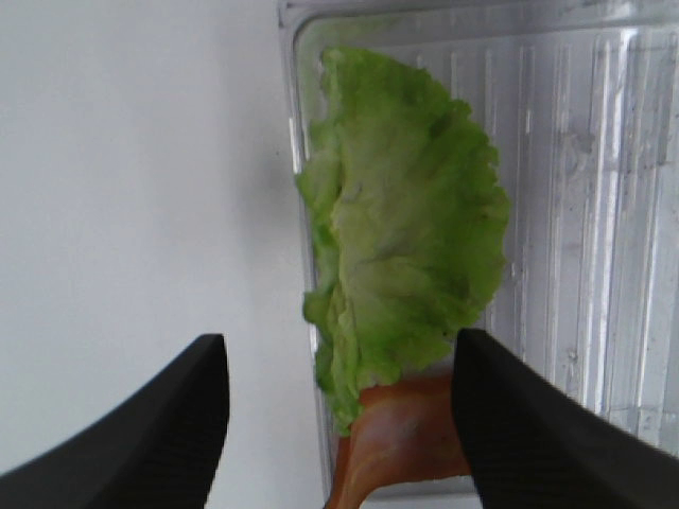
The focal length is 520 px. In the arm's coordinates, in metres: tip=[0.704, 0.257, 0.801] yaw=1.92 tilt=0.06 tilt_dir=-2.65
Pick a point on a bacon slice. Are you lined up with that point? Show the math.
Bacon slice: at (404, 440)
Going straight down, the gripper lands at: (336, 272)
Error right in the image ≈ 0.028 m
Error up in the image ≈ -0.070 m
Image right, in the arm's axes = (cos(yaw), sin(yaw)) = (cos(1.92), sin(1.92)) = (-0.342, 0.940)
Image up, in the arm's axes = (-sin(yaw), cos(yaw)) = (-0.940, -0.342)
Move = error right × image right + error up × image up = 0.028 × (-0.342, 0.940) + (-0.070) × (-0.940, -0.342) = (0.056, 0.050) m
Target = tip + move = (0.704, 0.257) + (0.056, 0.050) = (0.760, 0.307) m
Length of the move = √(0.056² + 0.050²) = 0.075 m
Lined up (within 0.02 m)? 0.075 ≥ 0.02, so no
